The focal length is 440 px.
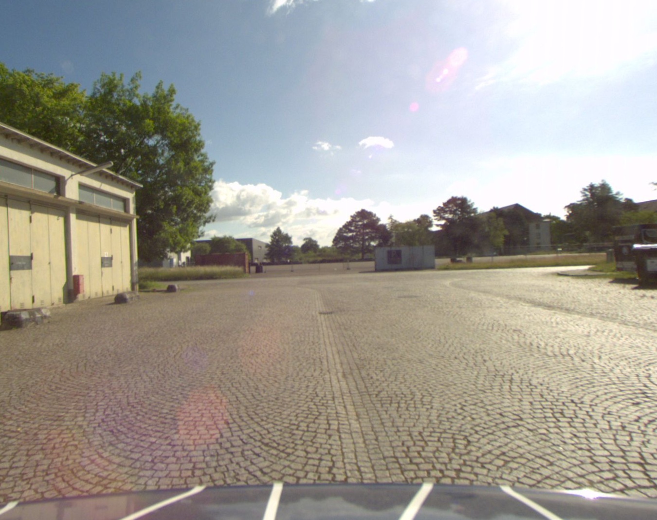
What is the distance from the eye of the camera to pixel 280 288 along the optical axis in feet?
80.1

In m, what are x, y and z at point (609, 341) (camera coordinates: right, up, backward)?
(4.97, -1.47, -8.66)

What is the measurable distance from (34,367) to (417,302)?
1132 centimetres

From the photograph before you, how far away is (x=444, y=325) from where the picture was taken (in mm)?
10279

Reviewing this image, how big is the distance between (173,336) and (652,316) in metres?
10.9

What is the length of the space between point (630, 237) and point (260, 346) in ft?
62.3

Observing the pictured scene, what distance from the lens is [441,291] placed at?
65.0 ft

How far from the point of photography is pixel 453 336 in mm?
9036

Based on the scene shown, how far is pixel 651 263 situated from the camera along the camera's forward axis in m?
17.2

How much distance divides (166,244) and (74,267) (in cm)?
821

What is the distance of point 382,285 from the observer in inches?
958

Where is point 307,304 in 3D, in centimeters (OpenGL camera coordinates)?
(-88, -161, -1622)

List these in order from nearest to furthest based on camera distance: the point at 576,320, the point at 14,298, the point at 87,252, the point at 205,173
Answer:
the point at 576,320 < the point at 14,298 < the point at 87,252 < the point at 205,173

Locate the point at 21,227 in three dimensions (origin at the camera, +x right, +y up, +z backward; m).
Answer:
(-9.96, 1.04, -13.20)

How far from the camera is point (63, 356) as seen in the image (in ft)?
24.3

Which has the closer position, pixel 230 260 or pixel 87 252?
pixel 87 252

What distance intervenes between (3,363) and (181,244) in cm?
1799

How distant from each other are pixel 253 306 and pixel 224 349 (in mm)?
7455

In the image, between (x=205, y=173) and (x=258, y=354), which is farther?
(x=205, y=173)

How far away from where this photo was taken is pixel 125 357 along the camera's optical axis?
7428 millimetres

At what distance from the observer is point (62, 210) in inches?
612

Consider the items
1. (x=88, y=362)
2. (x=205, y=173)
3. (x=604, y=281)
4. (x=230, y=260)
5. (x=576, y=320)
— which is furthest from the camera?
(x=230, y=260)

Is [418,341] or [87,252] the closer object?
[418,341]
